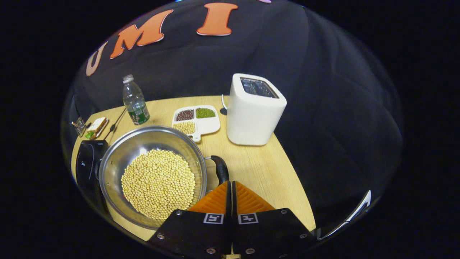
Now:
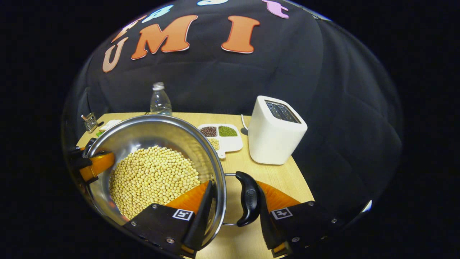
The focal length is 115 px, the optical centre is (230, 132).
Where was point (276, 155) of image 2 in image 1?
[255, 135]
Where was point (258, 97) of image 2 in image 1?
[234, 75]
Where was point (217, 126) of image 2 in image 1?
[195, 109]
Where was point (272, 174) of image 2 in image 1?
[252, 156]
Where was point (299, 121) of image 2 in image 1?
[277, 96]
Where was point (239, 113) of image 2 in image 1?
[219, 94]
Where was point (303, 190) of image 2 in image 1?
[288, 174]
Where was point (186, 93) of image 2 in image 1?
[164, 80]
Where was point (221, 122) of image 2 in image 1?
[200, 104]
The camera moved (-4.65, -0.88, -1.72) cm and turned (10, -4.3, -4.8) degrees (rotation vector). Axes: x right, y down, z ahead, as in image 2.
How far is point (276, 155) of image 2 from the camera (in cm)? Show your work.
Match in image 1: (255, 135)
Lens distortion: too large to triangulate
Depth by eye ≈ 29.6 cm
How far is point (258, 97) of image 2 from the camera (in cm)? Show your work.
Match in image 1: (234, 75)
Lens distortion: too large to triangulate
Depth by eye ≈ 38.9 cm
